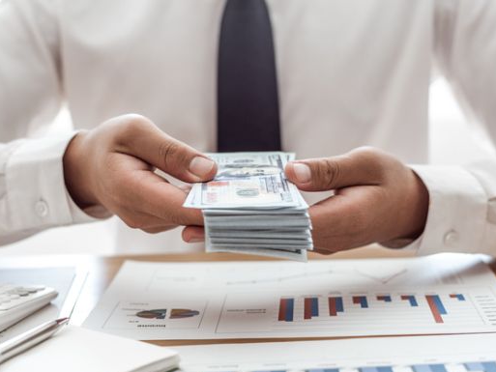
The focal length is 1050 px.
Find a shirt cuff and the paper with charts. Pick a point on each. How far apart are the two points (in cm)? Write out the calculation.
Shirt cuff: at (41, 186), depth: about 78.4 cm
Paper with charts: at (305, 300), depth: about 71.6 cm
Gap in the image plane: about 20.9 cm
Depth gap = 78.4 - 71.6 = 6.8 cm
Total distance = sqrt(gap in the image plane^2 + depth gap^2) = sqrt(20.9^2 + 6.8^2) = 22.0 cm
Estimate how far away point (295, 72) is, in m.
0.977
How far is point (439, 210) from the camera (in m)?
0.759
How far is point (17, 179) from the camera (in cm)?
79.5
